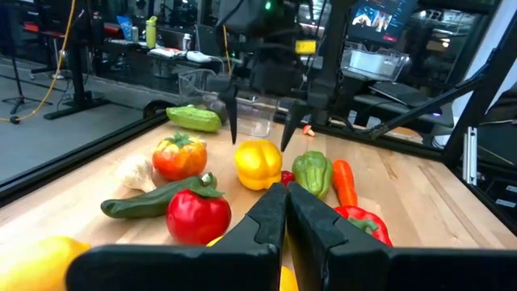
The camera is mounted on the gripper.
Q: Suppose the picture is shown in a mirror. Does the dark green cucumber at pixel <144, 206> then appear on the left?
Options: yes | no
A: no
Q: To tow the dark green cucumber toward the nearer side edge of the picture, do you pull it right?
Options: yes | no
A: no
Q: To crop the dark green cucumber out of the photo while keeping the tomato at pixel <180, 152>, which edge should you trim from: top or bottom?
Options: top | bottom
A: bottom
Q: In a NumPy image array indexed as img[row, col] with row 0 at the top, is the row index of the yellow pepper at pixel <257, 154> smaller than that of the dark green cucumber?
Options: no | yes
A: yes
